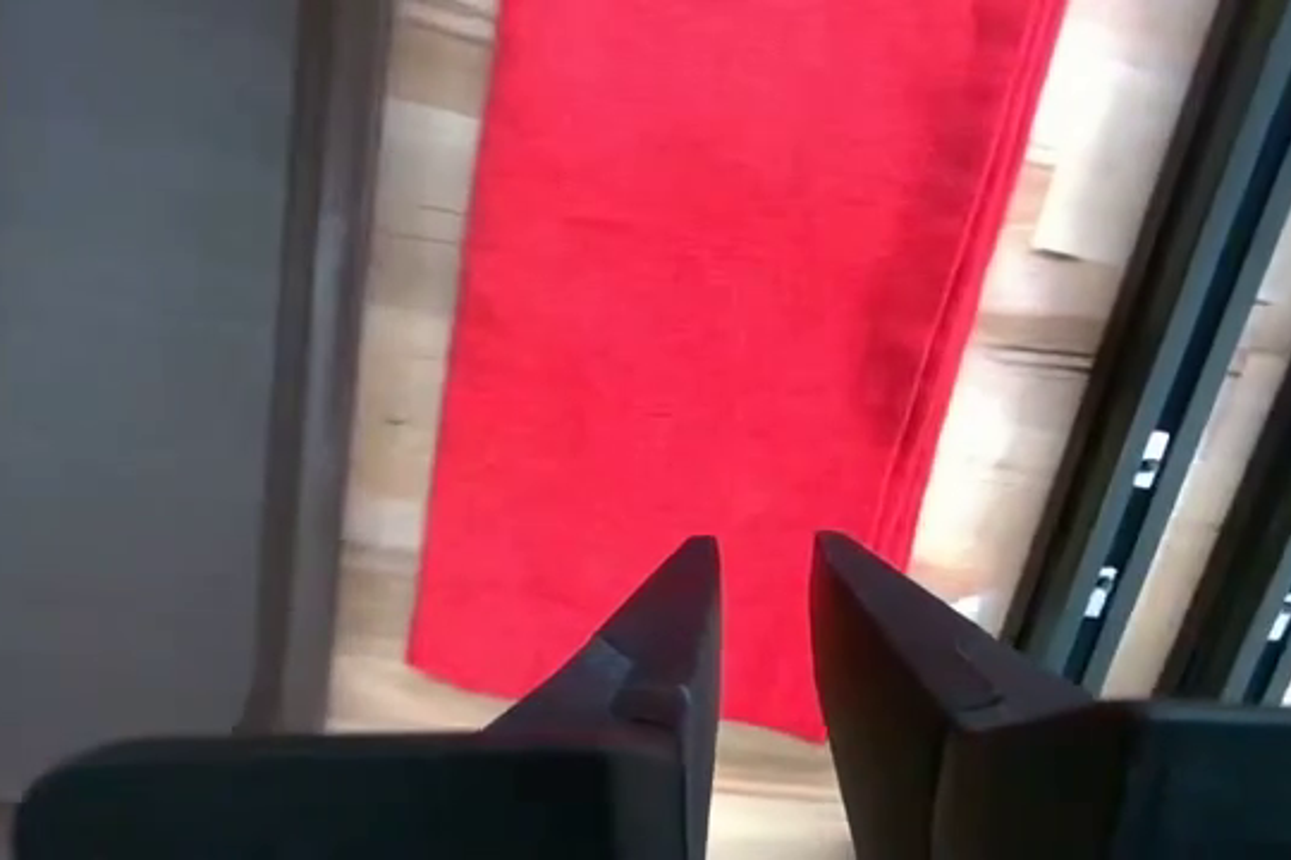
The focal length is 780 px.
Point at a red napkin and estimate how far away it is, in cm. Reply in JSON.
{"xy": [754, 151], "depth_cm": 16.7}
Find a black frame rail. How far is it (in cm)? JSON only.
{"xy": [1280, 44], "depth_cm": 16.6}
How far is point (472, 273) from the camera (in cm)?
17.0
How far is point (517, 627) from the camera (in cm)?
19.1
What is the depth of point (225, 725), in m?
0.19
